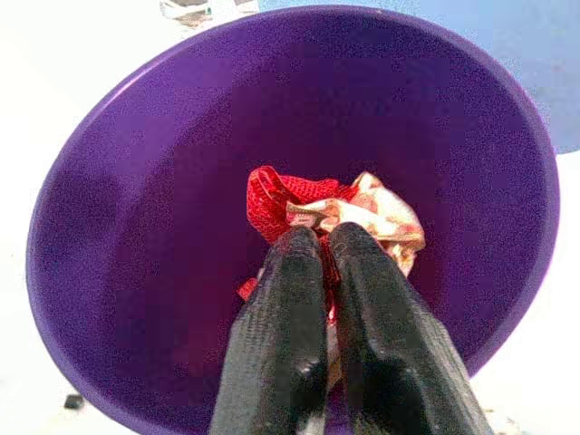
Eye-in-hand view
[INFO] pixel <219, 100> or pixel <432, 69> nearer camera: pixel <432, 69>
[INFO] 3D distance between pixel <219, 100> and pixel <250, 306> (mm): 283
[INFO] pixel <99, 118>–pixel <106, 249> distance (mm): 98
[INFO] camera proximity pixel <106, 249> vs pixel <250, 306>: pixel <250, 306>
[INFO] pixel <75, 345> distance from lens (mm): 202
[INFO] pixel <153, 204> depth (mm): 328
